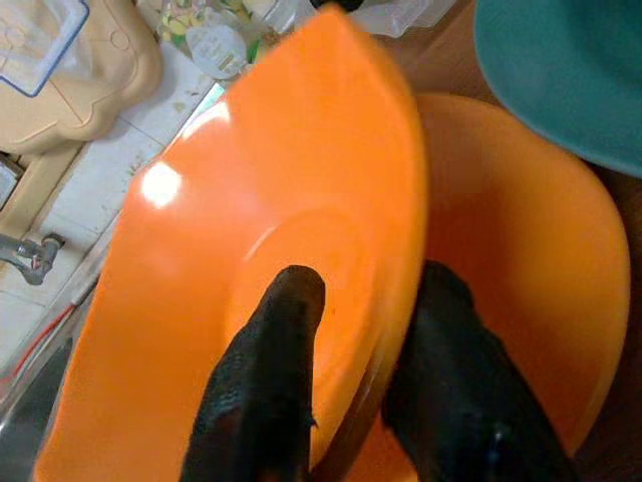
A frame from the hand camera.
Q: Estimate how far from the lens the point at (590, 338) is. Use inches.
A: 3.6 in.
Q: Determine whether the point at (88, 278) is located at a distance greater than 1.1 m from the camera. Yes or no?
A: No
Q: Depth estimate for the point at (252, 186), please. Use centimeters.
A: Estimated at 22.1 cm.
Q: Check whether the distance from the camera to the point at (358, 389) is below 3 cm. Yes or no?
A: No
